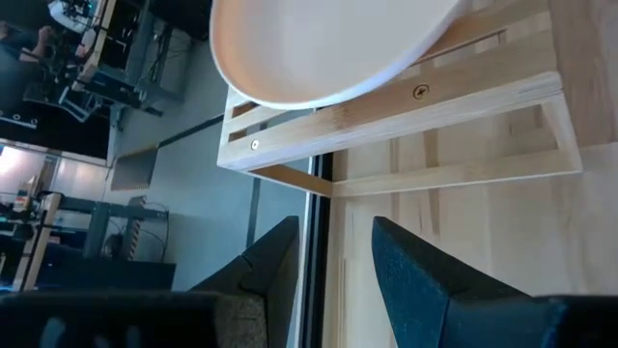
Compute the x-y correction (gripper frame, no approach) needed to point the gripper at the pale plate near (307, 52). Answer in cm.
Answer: left: 1.3 centimeters, up: 6.2 centimeters
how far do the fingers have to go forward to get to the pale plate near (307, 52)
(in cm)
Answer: 12.7 centimeters
